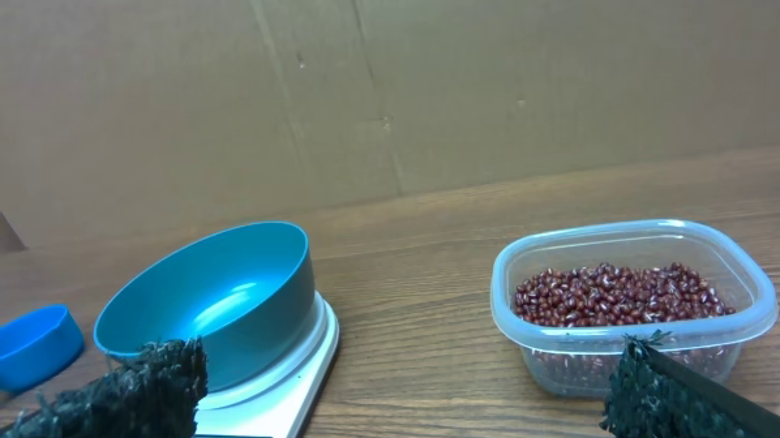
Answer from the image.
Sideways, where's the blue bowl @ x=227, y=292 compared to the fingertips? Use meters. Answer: That's 0.184 meters left.
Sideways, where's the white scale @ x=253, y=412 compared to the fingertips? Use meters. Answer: That's 0.117 meters left.
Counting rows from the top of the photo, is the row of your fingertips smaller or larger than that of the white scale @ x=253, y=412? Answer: The row number is smaller for the fingertips.
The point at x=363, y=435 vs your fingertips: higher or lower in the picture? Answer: In the picture, the point at x=363, y=435 appears lower than the fingertips.
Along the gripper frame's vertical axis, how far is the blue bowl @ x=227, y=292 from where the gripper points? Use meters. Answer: The gripper should go 0.175 meters down.
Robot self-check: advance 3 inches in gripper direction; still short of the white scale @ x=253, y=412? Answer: Yes.
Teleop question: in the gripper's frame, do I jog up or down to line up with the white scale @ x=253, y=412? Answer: Move the gripper down.
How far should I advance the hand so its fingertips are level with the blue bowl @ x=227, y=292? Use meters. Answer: 0.267 meters ahead.
